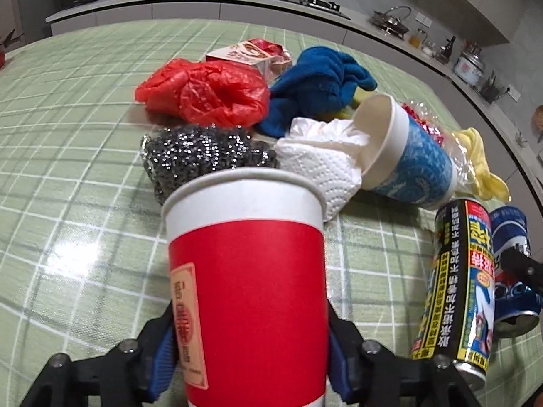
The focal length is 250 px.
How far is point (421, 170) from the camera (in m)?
0.140
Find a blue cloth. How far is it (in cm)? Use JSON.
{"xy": [323, 78], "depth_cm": 17.1}
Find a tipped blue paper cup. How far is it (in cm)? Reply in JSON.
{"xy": [410, 165], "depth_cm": 13.9}
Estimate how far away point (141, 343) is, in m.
0.080
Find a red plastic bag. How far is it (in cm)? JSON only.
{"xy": [210, 91], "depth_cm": 16.8}
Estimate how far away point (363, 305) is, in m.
0.140
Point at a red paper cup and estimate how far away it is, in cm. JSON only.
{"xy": [248, 315], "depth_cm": 7.6}
